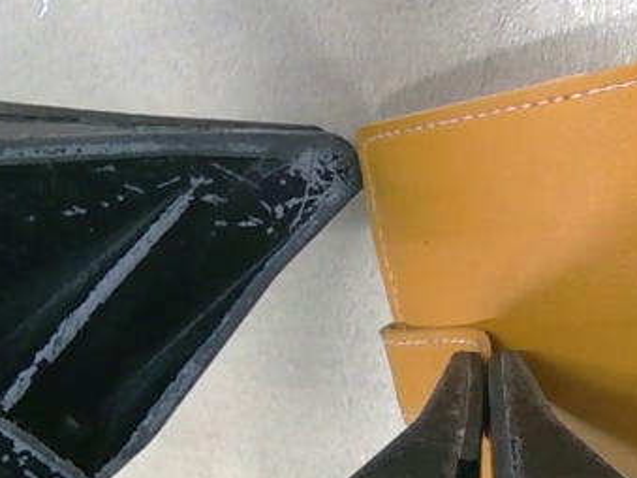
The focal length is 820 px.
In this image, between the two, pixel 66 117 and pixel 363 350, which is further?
pixel 363 350

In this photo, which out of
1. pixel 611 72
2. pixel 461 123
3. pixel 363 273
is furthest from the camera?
pixel 363 273

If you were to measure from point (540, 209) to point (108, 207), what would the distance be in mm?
74

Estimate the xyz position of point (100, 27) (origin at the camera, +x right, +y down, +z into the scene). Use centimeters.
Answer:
(-5.3, -5.3, 22.4)

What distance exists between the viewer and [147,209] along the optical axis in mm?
153

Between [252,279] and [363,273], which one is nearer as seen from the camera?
[252,279]

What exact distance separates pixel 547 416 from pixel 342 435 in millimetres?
115

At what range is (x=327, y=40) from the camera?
0.580ft

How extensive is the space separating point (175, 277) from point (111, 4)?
91 millimetres

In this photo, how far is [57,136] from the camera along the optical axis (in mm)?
140

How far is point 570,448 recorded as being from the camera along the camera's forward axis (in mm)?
92

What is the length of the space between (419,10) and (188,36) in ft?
0.22

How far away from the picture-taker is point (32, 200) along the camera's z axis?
144 mm

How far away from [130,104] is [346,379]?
3.53 inches

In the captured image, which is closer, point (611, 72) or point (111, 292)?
point (611, 72)

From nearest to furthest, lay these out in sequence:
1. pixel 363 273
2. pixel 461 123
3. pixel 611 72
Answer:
pixel 611 72
pixel 461 123
pixel 363 273

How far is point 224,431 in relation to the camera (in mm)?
246

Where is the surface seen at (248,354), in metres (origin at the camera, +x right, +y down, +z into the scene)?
(-0.018, 0.031, 0.227)

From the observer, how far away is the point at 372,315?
19.3 centimetres

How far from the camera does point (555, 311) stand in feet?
0.46

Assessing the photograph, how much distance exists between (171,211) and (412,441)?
2.86 inches

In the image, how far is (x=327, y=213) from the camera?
0.17 metres

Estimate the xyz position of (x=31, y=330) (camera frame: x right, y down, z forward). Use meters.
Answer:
(-0.046, 0.015, 0.146)
